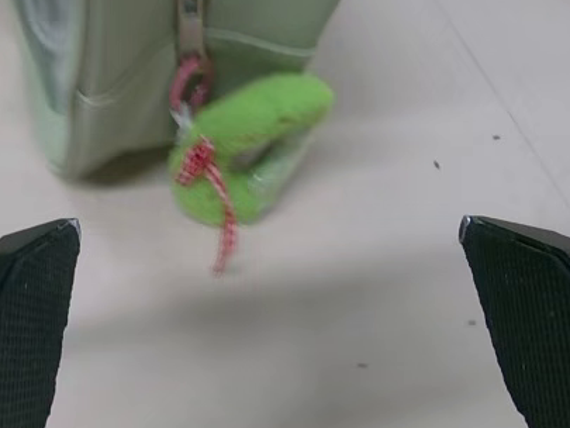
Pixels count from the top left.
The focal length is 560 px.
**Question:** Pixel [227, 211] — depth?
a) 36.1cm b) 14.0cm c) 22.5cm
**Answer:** c) 22.5cm

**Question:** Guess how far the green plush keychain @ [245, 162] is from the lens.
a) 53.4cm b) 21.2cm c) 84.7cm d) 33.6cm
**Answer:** b) 21.2cm

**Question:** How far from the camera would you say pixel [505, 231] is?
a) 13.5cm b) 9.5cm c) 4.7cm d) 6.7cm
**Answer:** b) 9.5cm

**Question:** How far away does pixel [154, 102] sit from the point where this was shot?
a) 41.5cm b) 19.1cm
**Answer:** b) 19.1cm

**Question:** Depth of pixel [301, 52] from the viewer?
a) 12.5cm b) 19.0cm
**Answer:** b) 19.0cm

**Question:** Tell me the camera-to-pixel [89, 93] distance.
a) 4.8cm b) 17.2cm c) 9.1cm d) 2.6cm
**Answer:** b) 17.2cm

